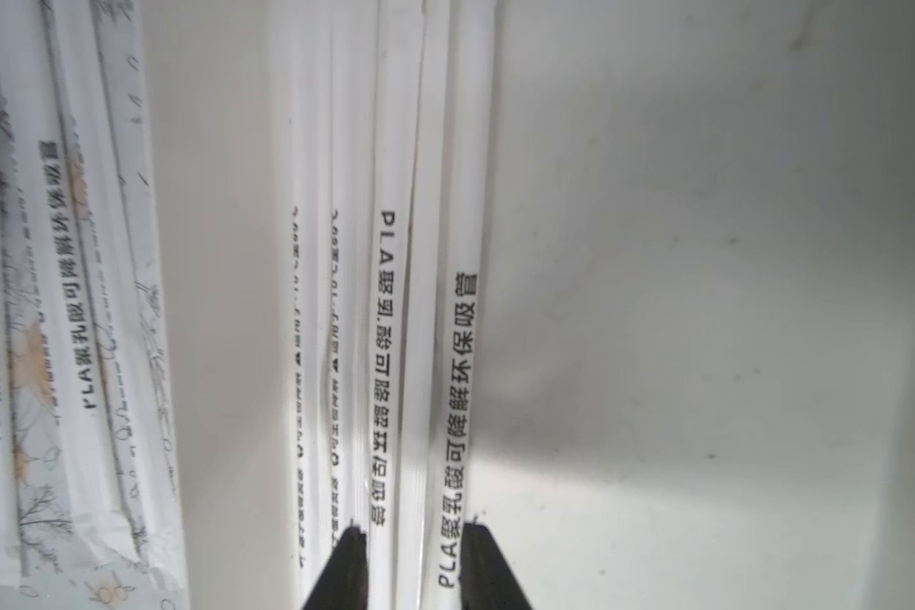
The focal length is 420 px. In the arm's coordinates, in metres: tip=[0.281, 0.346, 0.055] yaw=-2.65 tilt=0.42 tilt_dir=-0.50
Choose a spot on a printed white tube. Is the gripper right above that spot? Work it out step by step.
Printed white tube: at (20, 42)
Where the gripper would land: (443, 472)
Gap right in the image ≈ -0.152 m
Gap up in the image ≈ 0.130 m
Image right, in the arm's axes = (cos(yaw), sin(yaw)) = (cos(-2.65), sin(-2.65)) = (-0.882, -0.472)
Image up, in the arm's axes = (-sin(yaw), cos(yaw)) = (0.472, -0.882)
Move = gap right · image right + gap up · image up = -0.152 · (-0.882, -0.472) + 0.130 · (0.472, -0.882) = (0.195, -0.043) m
Target = tip + move = (0.281, 0.346) + (0.195, -0.043) = (0.476, 0.303) m
Length of the move = √(0.195² + (-0.043)²) = 0.200 m
Lined up (within 0.02 m)? 0.200 ≥ 0.02, so no
